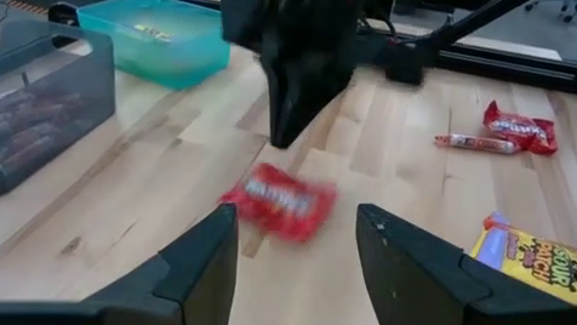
### depth of the red packet at (279, 201)
Give it in cm. No need to be exact. Format: JSON
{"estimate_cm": 31}

### Work out how long the red packet at (279, 201) is. Give it in cm. No need to be exact. Format: JSON
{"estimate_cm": 8}

